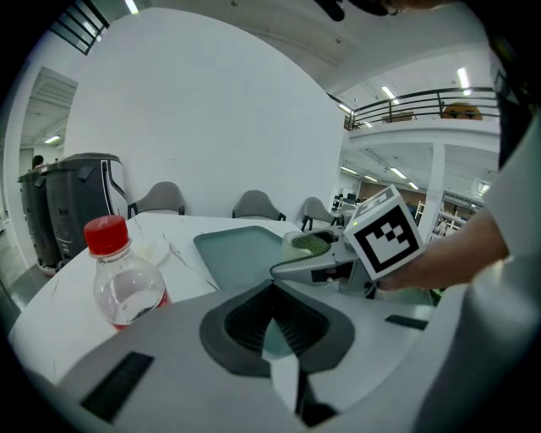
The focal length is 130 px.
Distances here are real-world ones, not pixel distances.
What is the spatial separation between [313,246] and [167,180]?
1427 millimetres

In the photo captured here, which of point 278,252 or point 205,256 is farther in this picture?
point 278,252

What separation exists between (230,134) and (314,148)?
0.961 metres

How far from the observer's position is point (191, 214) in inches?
47.52

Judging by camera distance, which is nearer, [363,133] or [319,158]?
[319,158]

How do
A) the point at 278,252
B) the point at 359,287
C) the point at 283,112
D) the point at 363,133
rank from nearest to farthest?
the point at 359,287 → the point at 278,252 → the point at 283,112 → the point at 363,133

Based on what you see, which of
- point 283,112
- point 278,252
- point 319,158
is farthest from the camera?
point 319,158

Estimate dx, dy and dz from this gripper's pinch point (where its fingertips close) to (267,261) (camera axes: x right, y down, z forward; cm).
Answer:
(-1.6, 5.3, 18.8)

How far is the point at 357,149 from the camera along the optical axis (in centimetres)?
302.0

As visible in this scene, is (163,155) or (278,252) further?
(163,155)

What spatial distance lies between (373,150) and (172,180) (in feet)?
15.959

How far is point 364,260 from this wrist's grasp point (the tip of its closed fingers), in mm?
89

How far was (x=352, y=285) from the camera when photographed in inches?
5.09

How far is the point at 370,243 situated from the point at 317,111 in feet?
5.828

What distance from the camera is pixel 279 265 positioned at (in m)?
0.175

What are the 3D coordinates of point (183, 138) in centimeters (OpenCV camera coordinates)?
(-83.5, -75.6, 95.9)

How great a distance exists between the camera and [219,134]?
1.053 m

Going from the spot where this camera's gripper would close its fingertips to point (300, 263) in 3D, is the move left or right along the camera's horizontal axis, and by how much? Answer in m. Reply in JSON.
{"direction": "right", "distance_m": 0.031}

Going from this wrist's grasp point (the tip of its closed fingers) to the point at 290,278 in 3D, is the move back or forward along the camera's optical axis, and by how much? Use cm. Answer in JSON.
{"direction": "forward", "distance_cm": 4.9}

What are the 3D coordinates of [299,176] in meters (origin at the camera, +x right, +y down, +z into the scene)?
(0.335, -0.480, 1.426)

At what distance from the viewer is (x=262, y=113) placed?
3.576 feet

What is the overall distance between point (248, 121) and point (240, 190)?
0.715m

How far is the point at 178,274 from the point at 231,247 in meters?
0.147

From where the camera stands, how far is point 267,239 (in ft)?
1.331

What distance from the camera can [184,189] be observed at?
43.85 inches

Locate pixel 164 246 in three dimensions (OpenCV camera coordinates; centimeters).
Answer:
(-26.0, 7.1, 25.6)

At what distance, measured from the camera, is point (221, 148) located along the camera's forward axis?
110.2cm
